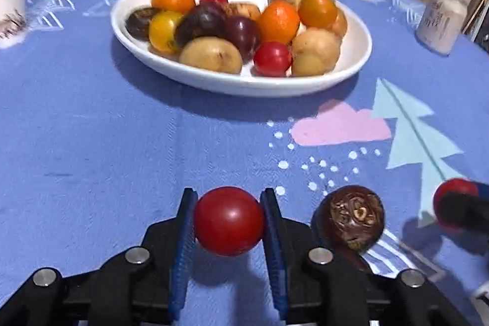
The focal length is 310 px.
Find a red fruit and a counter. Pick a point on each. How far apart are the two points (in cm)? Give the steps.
Red fruit: pixel (228, 221), depth ≈ 10.3 cm
Counter: pixel (34, 144), depth ≈ 18.4 cm
Gap in the image plane ≈ 13.8 cm
Depth gap = 18.4 - 10.3 = 8.1 cm
Total distance = √(gap in the image plane² + depth gap²) = √(13.8² + 8.1²) = 16.0 cm
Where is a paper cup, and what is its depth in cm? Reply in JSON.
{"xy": [1, 7], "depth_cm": 24.2}
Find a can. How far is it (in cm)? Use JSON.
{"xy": [441, 22], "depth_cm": 33.4}
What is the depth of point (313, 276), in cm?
7.2
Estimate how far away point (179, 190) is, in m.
0.174
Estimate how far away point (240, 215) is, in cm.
10.4
